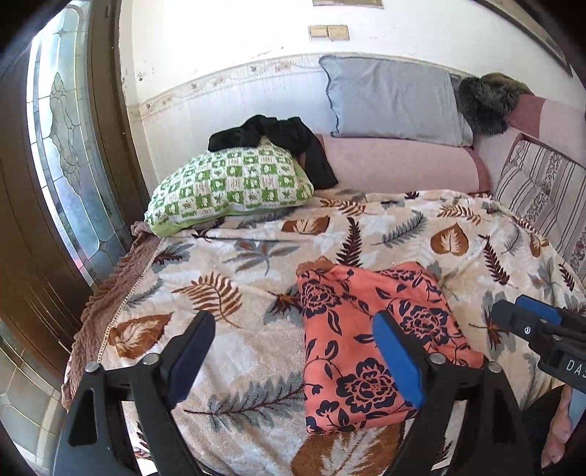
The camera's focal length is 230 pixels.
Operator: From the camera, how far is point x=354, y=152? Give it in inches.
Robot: Roughly 27.7 inches
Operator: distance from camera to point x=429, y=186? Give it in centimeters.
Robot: Roughly 67.6 centimeters
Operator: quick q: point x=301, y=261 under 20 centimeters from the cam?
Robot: No
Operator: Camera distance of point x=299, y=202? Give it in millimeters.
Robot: Roughly 636 millimeters
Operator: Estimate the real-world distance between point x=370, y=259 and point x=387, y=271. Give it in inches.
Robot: Roughly 4.5 inches
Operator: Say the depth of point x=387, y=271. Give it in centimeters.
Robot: Roughly 35.6 centimeters
